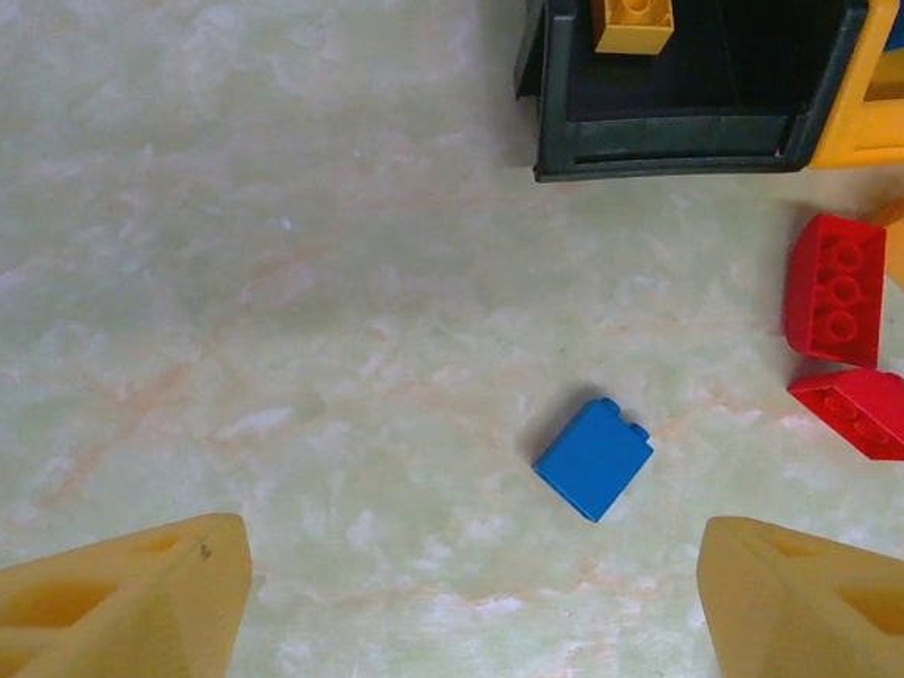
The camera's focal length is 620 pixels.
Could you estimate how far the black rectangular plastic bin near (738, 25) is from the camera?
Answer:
12 inches
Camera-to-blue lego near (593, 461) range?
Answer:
10 inches
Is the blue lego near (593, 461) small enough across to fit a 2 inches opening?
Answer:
yes
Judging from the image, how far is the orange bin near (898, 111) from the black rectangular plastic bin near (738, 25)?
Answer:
3 inches
